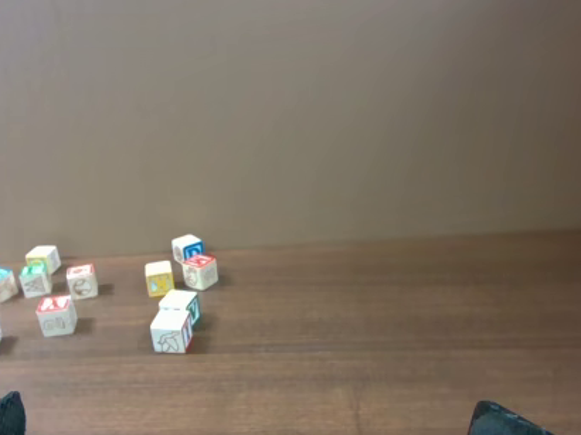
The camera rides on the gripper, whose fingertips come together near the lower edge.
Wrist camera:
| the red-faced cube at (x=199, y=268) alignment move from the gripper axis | Left by 0.057 metres; down by 0.163 metres |
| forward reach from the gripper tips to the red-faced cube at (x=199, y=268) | 0.401 metres |
